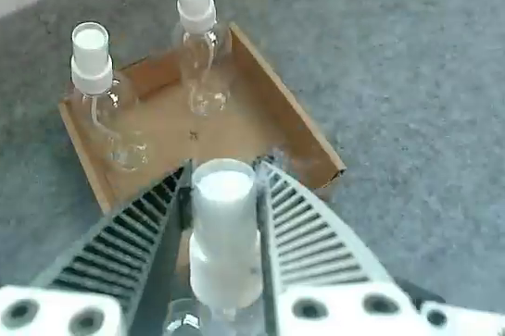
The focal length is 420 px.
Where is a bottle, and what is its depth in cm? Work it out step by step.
Pixel: (201, 39)
Opposite edges: (175, 47), (230, 35)
Size in pixels = √((230 − 175)² + (47 − 35)²) = 56 px
Real size ≈ 3.9 cm
Distance from the camera = focal length × real size ÷ size in pixels = 420 × 3.9 ÷ 56 = 29.2 cm
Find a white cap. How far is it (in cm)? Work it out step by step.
Pixel: (92, 72)
Opposite edges: (71, 58), (110, 58)
Size in pixels = 110 − 71 = 39 px
Real size ≈ 2.1 cm
Distance from the camera = focal length × real size ÷ size in pixels = 420 × 2.1 ÷ 39 = 22.6 cm
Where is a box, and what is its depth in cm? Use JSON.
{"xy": [262, 118], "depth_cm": 35.0}
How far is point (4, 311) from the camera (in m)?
0.07
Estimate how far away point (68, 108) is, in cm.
31.9
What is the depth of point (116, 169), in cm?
33.2
